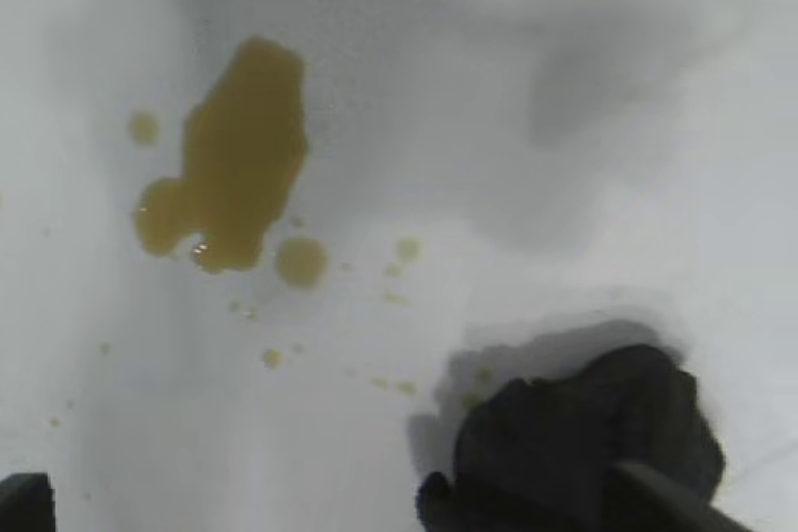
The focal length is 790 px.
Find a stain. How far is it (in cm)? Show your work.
Pixel: (246, 145)
Opposite edges: (197, 233), (289, 51)
Apparent size = √((289 − 197)² + (233 − 51)²) = 204 px
Actual size ≈ 6.6 cm
Depth = focal length × actual size / apparent size = 790 × 6.6 / 204 = 25.6 cm
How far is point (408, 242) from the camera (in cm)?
23.6
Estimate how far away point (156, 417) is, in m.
0.287
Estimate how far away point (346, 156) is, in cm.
23.8
